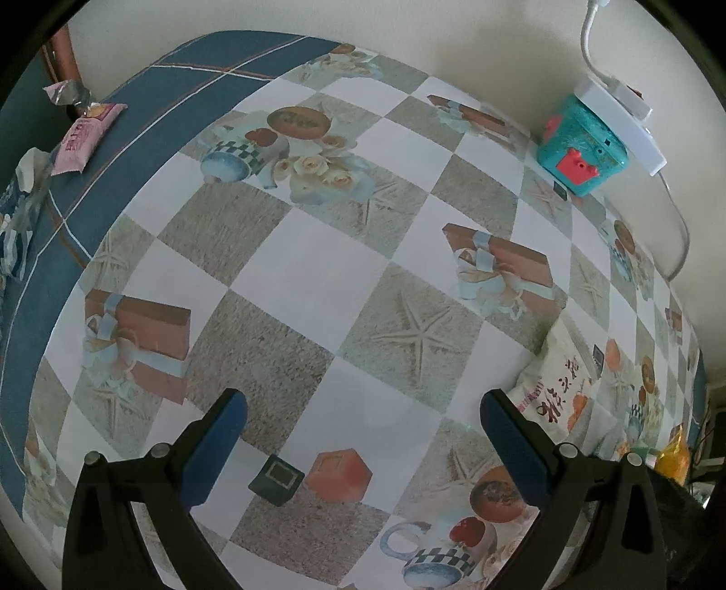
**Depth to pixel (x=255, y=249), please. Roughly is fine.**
About 14cm from the camera.

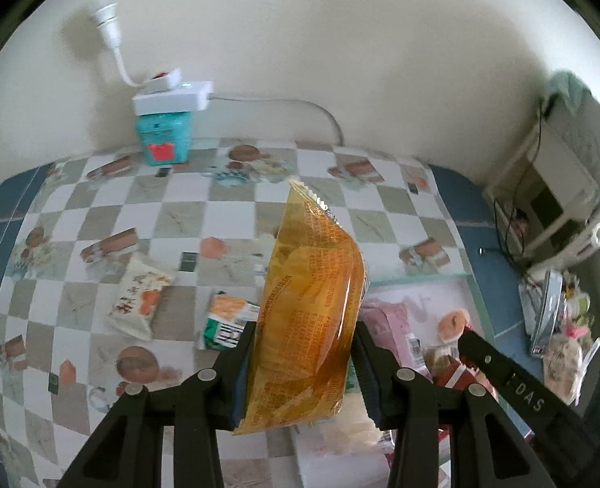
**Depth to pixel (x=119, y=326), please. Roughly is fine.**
About 19cm from the camera.

